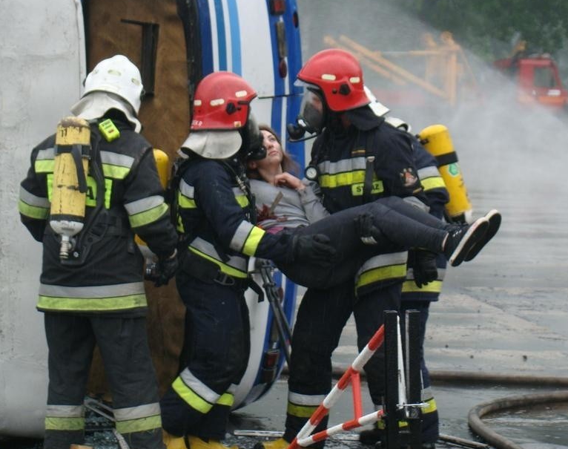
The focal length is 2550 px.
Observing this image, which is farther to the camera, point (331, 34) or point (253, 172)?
point (331, 34)

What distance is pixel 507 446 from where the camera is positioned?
12574mm

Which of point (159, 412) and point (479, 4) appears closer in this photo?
point (159, 412)

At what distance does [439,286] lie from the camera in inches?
510

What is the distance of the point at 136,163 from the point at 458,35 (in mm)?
66583

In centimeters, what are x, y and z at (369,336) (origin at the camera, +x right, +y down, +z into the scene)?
(39, 52, 1176)

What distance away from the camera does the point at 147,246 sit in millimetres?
11109

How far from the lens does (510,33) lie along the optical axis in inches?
2996

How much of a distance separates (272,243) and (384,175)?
90cm

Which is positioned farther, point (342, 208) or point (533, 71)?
point (533, 71)

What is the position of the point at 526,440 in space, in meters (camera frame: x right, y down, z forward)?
(1.28, 1.14, 13.49)

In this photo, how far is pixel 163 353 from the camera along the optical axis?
41.9 feet

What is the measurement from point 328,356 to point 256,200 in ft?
2.71

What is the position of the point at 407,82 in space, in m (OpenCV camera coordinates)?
(3.36, -3.87, 69.37)

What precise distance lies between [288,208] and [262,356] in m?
1.08

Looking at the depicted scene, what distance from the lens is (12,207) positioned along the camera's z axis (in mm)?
11560

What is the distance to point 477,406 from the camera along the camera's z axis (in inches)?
564

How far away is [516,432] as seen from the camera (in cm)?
1388

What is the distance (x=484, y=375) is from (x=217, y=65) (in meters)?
4.60

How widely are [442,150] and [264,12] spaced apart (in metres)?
1.46

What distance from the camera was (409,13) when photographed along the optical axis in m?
77.5
